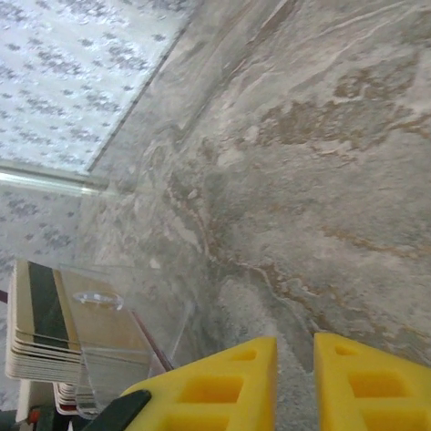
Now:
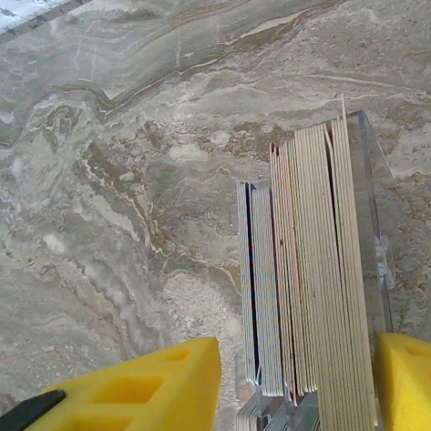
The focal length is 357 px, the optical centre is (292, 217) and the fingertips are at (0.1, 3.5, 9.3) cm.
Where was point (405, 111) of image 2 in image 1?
[423, 25]
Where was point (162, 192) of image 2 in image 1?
[214, 202]
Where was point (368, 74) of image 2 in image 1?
[375, 2]
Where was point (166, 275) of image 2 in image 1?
[220, 283]
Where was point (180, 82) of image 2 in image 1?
[222, 93]
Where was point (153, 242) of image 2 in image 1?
[210, 252]
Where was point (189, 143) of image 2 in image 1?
[230, 147]
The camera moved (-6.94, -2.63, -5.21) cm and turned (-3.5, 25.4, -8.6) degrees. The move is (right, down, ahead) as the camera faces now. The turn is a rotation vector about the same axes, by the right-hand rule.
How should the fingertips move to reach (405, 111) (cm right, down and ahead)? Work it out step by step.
Match in image 1: (423, 25)
Lens distortion: small
With the camera's turn undone = (423, 25) rotated by (3.5, -25.4, 8.6) degrees = (289, 21)
Shift in x = 289 - 405 = -116 px
Pixels from centre = 289 - 292 = -3 px
Depth = (focal length · move right - pixels from centre · move ahead) / shift = (357 · (-6.94) - (-3) · (-5.21)) / (-116) = (-2477.58 - 15.63) / (-116) = -2493.21 / (-116) = 21.5 cm
Right of the camera = (x - centre x) · depth / focal length = (405 - 292) · 21.5 / 357 = 6.8 cm
Down from the camera = (y - centre y) · depth / focal length = (111 - 217) · 21.5 / 357 = -6.4 cm
Offset = (right, down, depth) - fingertips = (6.8, -6.4, 21.5) - (0.1, 3.5, 9.3) = (6.7, -9.9, 12.2) cm
Between the fingers? no
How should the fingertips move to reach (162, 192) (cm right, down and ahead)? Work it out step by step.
Match in image 1: (214, 202)
Lens distortion: small
With the camera's turn undone = (214, 202) rotated by (3.5, -25.4, 8.6) degrees = (22, 145)
Shift in x = 22 - 162 = -140 px
Pixels from centre = 22 - 292 = -270 px
Depth = (focal length · move right - pixels from centre · move ahead) / shift = (357 · (-6.94) - (-270) · (-5.21)) / (-140) = (-2477.58 - 1406.7) / (-140) = -3884.28 / (-140) = 27.7 cm
Right of the camera = (x - centre x) · depth / focal length = (162 - 292) · 27.7 / 357 = -10.1 cm
Down from the camera = (y - centre y) · depth / focal length = (192 - 217) · 27.7 / 357 = -1.9 cm
Offset = (right, down, depth) - fingertips = (-10.1, -1.9, 27.7) - (0.1, 3.5, 9.3) = (-10.2, -5.4, 18.4) cm
Between the fingers? no
